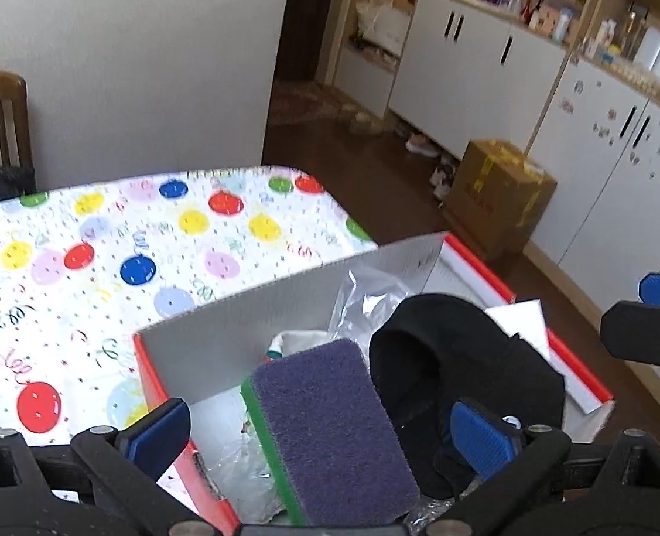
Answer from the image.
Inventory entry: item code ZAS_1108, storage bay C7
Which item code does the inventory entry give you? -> The item code is ZAS_1108.
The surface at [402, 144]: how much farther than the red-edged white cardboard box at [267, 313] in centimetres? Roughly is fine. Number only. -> 228
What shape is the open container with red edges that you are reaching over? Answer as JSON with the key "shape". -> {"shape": "rectangular"}
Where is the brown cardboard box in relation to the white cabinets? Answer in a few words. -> On the floor, next to them
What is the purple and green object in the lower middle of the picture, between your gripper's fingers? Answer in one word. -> Sponge
